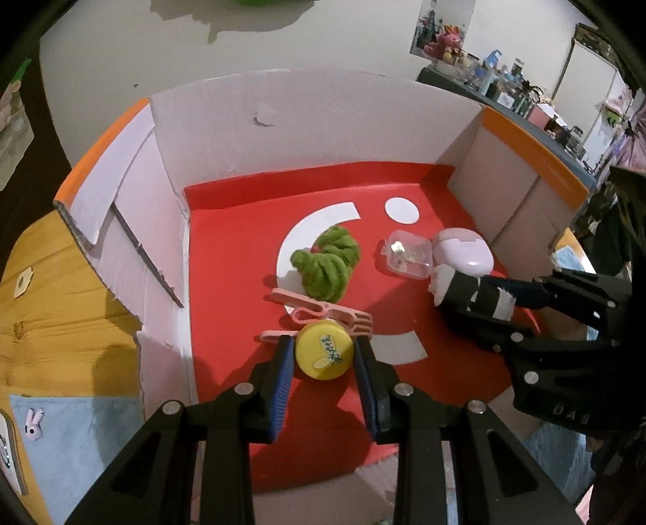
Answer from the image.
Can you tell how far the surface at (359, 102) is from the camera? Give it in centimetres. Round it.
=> 15 centimetres
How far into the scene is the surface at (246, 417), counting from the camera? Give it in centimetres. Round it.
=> 7 centimetres
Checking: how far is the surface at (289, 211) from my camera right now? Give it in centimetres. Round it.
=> 19 centimetres
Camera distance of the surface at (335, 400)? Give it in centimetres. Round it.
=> 12 centimetres
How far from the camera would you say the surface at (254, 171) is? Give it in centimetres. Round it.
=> 17 centimetres
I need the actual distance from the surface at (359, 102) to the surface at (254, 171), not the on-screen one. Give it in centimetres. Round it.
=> 10 centimetres
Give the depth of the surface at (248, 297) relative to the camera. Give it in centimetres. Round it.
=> 15 centimetres
